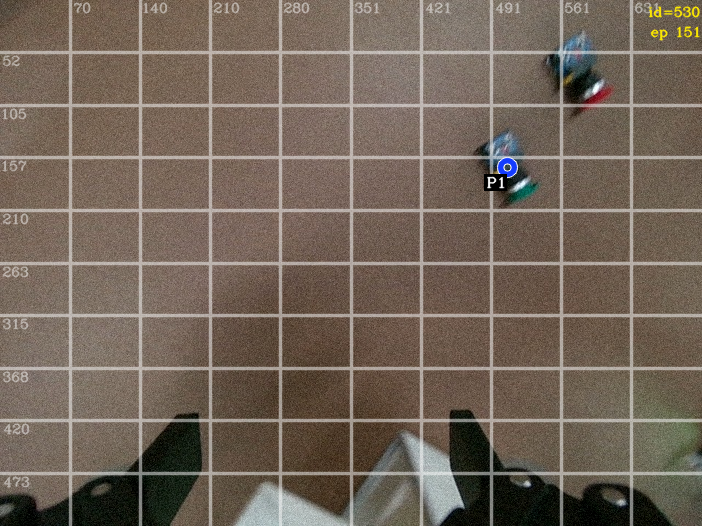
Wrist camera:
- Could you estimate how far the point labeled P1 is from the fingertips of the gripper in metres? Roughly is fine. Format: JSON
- {"result_m": 0.41}
